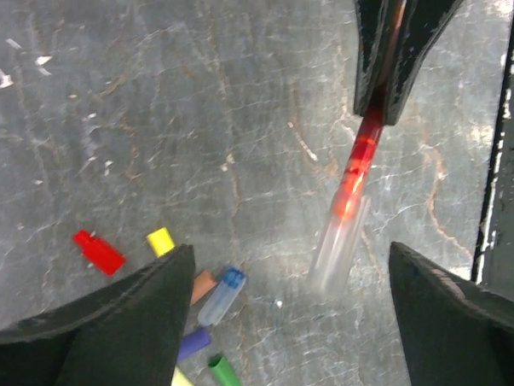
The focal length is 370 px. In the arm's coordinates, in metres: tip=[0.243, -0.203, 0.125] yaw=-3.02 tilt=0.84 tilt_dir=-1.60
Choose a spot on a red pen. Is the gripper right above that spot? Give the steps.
Red pen: pixel (100, 252)
Spot straight below the gripper: (263, 222)
Gap right in the picture ~ -0.106 m
Gap up in the picture ~ -0.015 m
Picture right, in the arm's axes = (cos(yaw), sin(yaw)) = (cos(-3.02), sin(-3.02)) = (-0.993, -0.121)
Picture up, in the arm's axes = (-sin(yaw), cos(yaw)) = (0.121, -0.993)
Move = gap right * picture right + gap up * picture up = -0.106 * (-0.993, -0.121) + (-0.015) * (0.121, -0.993) = (0.103, 0.028) m
New position = tip + move = (0.243, -0.203) + (0.103, 0.028) = (0.346, -0.175) m
Distance to move = sqrt(0.103**2 + 0.028**2) = 0.107 m
Lined up (within 0.02 m)? 0.107 >= 0.02, so no
